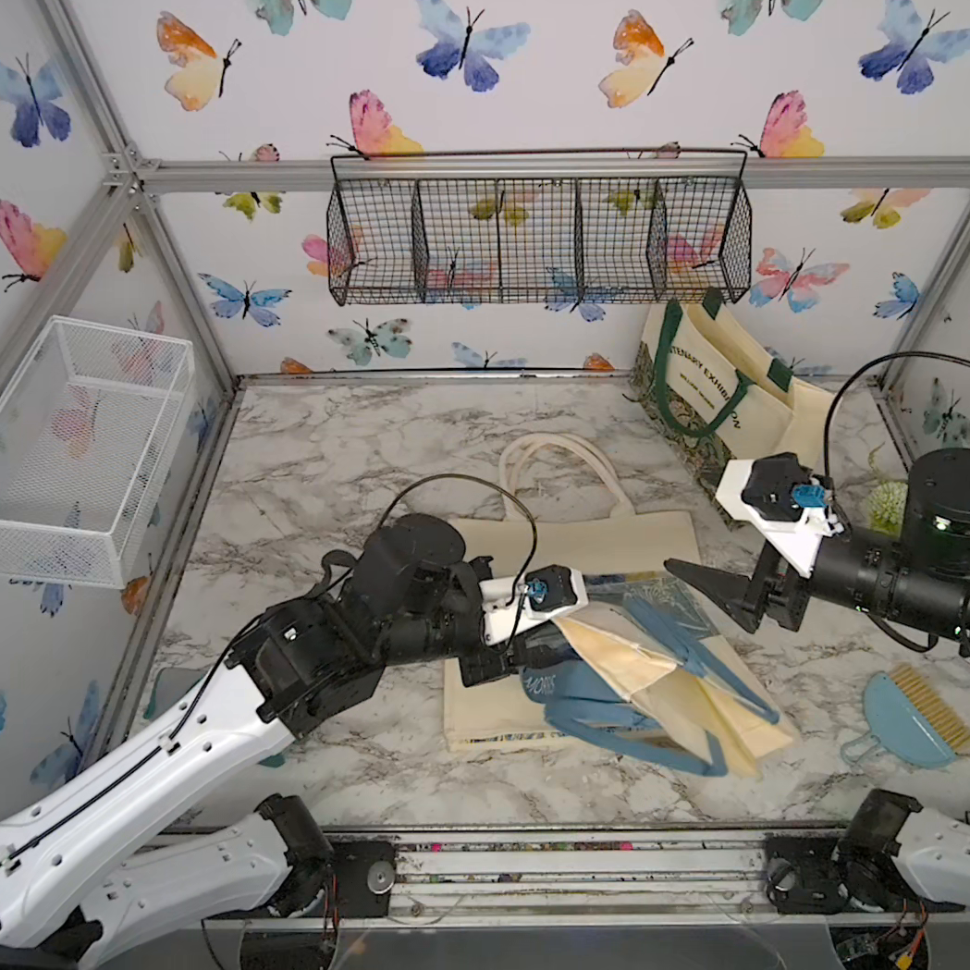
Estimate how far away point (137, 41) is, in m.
0.85
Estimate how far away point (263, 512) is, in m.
1.06
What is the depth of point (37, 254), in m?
0.82
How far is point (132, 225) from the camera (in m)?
0.98
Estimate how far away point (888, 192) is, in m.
1.01
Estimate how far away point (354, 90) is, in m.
0.90
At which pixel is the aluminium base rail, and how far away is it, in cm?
(819, 877), 75.0 cm
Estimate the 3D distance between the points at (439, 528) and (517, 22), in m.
0.65
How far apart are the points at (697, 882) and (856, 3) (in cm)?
101.8
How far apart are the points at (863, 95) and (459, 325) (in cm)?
66.7
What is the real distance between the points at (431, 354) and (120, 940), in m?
0.93
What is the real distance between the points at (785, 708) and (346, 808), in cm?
54.4
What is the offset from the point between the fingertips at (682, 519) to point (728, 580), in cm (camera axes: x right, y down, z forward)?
1.5, 3.5, -7.0
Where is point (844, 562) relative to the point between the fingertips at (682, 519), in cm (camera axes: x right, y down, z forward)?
8.8, 2.0, -8.8
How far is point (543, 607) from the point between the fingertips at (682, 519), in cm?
13.1
